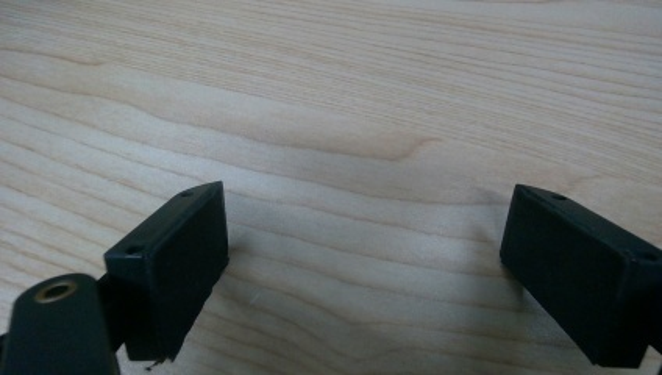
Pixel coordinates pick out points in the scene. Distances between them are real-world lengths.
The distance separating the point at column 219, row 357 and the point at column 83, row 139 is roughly 3.6 in.
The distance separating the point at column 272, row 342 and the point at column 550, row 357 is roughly 2.9 in.
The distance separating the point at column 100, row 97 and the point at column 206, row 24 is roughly 2.1 in.
